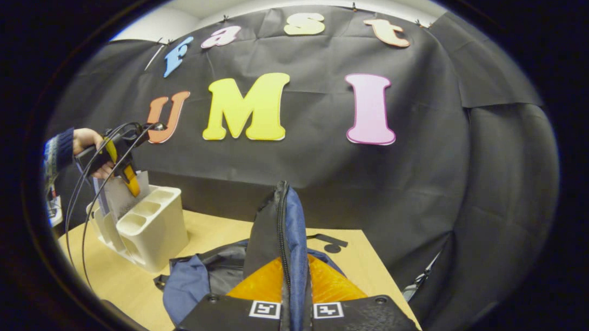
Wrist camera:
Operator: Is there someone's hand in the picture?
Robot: Yes, a hand is reaching in from the left side.
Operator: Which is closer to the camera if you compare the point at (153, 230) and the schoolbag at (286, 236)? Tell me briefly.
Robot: It looks like the schoolbag is nearer.
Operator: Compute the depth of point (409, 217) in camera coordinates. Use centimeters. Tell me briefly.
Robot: I'd say 54.8 centimeters.
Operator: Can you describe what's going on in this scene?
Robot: A wide fisheye view shows a light wooden table set up in front of black sheeting decorated with colorful letters. A blue and dark grey bag lies on the table in front of the gripper, with an off-white organizer to the left. A person at the left is holding a black and yellow device with cables attached.
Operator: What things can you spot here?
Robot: I can see colorful letters, a black backdrop, a wooden table, a blue and dark grey bag, an off-white organizer, a hand holding a device with cables, and the gripper's orange fingers with black and white markers.
